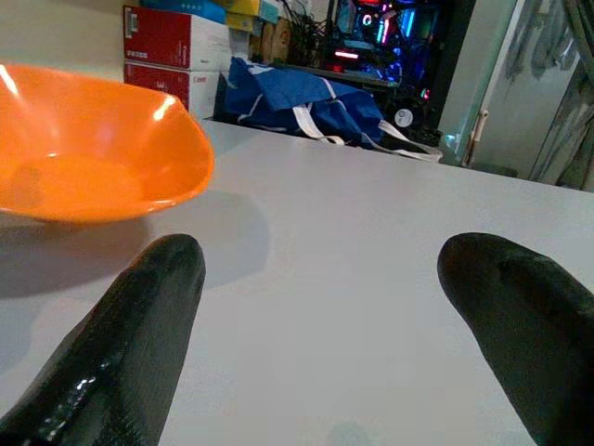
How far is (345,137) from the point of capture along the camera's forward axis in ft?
2.80

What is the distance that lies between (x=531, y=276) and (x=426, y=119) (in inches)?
40.48

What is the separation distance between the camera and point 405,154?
808 millimetres

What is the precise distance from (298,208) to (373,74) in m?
0.91

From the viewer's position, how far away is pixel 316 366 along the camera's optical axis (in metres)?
0.20

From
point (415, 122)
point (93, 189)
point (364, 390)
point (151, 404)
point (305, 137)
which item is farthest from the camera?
point (415, 122)

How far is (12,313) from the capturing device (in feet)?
0.68

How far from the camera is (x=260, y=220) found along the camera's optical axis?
14.23 inches

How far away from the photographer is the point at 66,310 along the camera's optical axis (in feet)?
0.70

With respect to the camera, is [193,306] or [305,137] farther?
[305,137]

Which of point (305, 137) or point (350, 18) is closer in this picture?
point (305, 137)

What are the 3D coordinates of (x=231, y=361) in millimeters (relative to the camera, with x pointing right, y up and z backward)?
(-34, -74, -196)

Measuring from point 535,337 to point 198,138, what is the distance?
0.28m

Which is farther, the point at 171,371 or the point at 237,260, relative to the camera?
the point at 237,260

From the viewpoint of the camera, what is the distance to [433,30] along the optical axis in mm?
1080

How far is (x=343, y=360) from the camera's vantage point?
208 millimetres

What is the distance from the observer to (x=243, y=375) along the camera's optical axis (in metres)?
0.19

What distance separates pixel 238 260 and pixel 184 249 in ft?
0.68

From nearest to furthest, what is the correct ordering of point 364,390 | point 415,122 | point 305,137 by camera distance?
point 364,390 < point 305,137 < point 415,122

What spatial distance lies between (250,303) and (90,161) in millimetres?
192

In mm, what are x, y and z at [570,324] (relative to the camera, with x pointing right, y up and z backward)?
(46, -18, -63)

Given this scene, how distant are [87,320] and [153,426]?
0.078 ft

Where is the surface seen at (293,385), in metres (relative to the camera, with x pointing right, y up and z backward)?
(-0.002, -0.082, -0.188)
